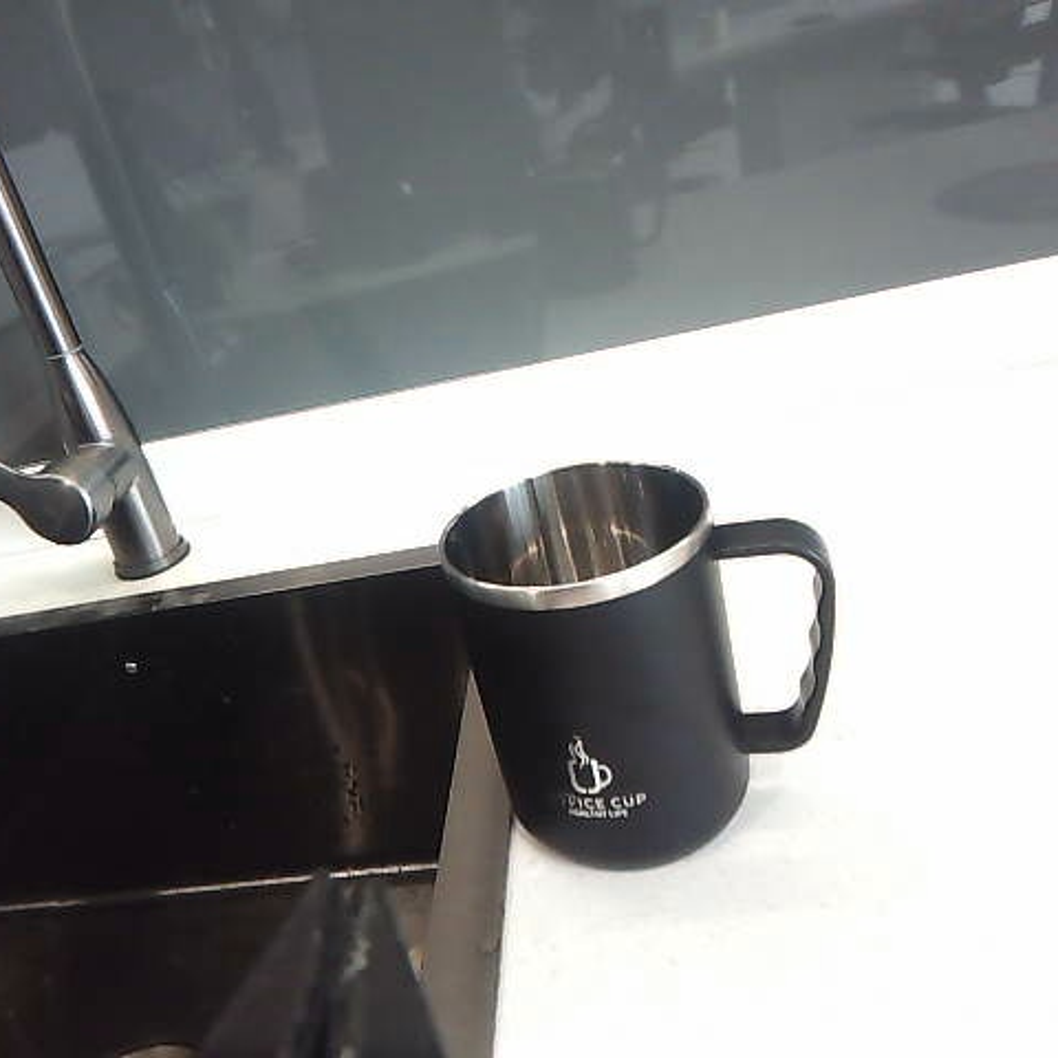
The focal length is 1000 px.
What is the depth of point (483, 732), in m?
0.39
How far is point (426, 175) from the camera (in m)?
0.58
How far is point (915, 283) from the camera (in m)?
0.58
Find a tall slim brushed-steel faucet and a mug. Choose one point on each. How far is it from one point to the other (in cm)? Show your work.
Tall slim brushed-steel faucet: pixel (102, 483), depth ≈ 56.4 cm
Mug: pixel (611, 794), depth ≈ 30.1 cm
Offset across the image ≈ 26.4 cm
Depth offset = 56.4 − 30.1 = 26.3 cm
Distance = √(offset across the image² + depth offset²) = √(26.4² + 26.3²) = 37.3 cm
